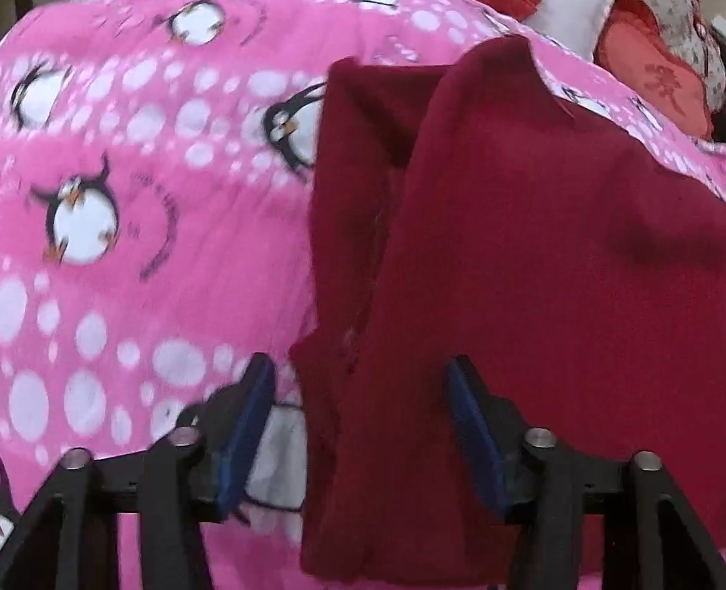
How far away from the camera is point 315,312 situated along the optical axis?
150 millimetres

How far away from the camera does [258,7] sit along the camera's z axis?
6.81 inches

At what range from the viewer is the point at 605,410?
126mm

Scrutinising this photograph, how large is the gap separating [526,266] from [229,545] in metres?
0.146

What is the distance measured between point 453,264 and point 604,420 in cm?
8.9

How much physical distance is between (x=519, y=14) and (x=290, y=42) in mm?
482

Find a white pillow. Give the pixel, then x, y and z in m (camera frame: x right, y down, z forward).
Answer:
(571, 2), at (0.384, -0.523, 0.468)

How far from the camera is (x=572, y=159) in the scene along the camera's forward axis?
15.2cm

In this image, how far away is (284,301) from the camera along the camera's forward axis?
0.147m

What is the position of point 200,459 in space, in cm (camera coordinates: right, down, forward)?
(-3.5, 3.6, 7.3)

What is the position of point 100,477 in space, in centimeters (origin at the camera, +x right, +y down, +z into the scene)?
(-5.8, 4.2, 6.5)

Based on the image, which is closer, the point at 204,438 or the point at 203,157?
the point at 204,438

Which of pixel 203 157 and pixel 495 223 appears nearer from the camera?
pixel 495 223

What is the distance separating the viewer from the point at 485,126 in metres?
0.146

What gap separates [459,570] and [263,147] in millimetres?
187

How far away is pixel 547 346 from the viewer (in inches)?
5.03

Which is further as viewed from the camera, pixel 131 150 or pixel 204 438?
pixel 131 150

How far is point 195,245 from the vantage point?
0.461 feet
